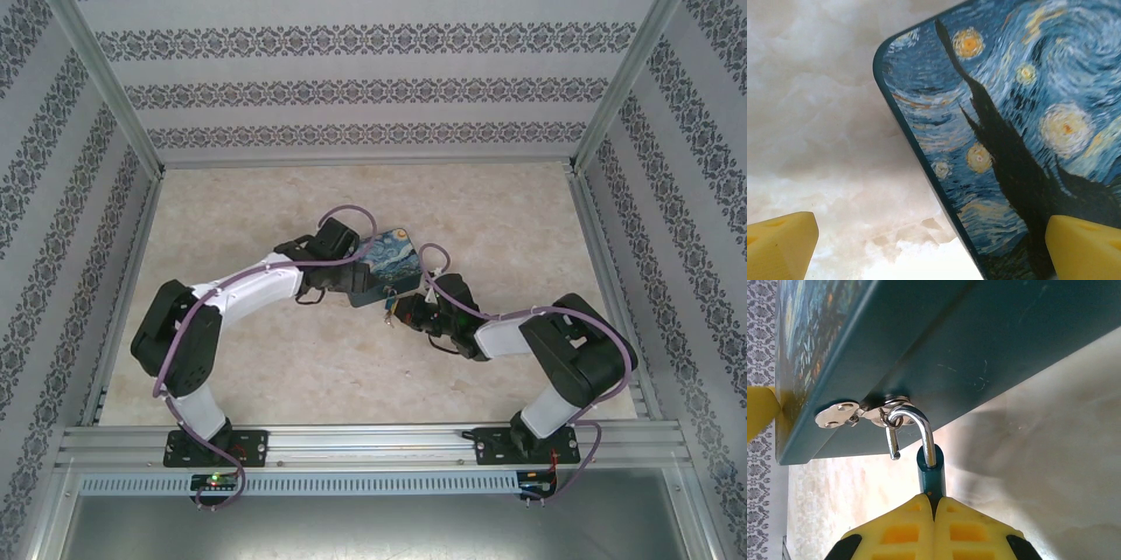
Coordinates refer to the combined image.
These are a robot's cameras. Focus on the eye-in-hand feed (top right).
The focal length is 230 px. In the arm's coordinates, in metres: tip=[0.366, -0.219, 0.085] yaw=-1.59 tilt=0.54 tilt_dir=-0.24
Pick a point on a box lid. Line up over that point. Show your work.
Box lid: pixel (1022, 117)
Going straight down, the gripper lands at: (918, 196)
Error right in the image: about 0.036 m
Error up in the image: about 0.045 m
Image right, in the arm's axes = (cos(yaw), sin(yaw)) = (cos(-1.59), sin(-1.59)) = (-0.019, -1.000)
Image up, in the arm's axes = (-sin(yaw), cos(yaw)) = (1.000, -0.019)
Move = error right * image right + error up * image up = 0.036 * (-0.019, -1.000) + 0.045 * (1.000, -0.019) = (0.044, -0.037) m
New position = tip + move = (0.366, -0.219) + (0.044, -0.037) = (0.410, -0.256) m
Distance to move = sqrt(0.044^2 + (-0.037)^2) = 0.057 m
Lined up to begin with (within 0.02 m)? 0.057 >= 0.02, so no
